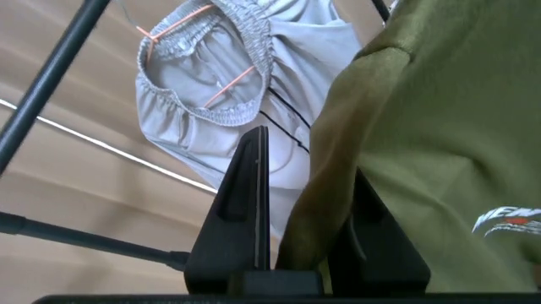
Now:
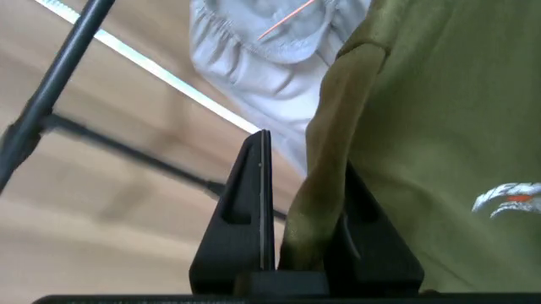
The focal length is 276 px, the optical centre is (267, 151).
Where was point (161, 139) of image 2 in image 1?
[116, 214]
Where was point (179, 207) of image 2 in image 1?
[141, 285]
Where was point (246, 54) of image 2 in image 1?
[195, 120]
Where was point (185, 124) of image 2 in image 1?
[141, 194]
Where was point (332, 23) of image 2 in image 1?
[270, 86]
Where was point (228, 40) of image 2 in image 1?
[176, 110]
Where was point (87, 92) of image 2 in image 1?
[28, 176]
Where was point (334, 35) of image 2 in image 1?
[274, 96]
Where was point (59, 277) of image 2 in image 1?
out of view
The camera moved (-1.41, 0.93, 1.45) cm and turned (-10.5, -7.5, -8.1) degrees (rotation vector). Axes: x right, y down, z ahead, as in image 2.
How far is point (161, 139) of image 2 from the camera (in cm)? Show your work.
Match in image 1: (116, 214)
Lens distortion: small
Corrected for the turn = (116, 214) rotated by (10.5, 7.5, 8.1) degrees = (159, 143)
Parallax in y = 143 − 139 = 4 px, too small to triangulate
Estimated depth ≈ 70.3 cm
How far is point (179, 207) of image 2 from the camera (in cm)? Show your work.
Match in image 1: (141, 285)
Lens distortion: small
Corrected for the turn = (141, 285) rotated by (10.5, 7.5, 8.1) degrees = (176, 208)
Parallax in x = 176 − 179 = -3 px, too small to triangulate
Estimated depth ≈ 79.0 cm
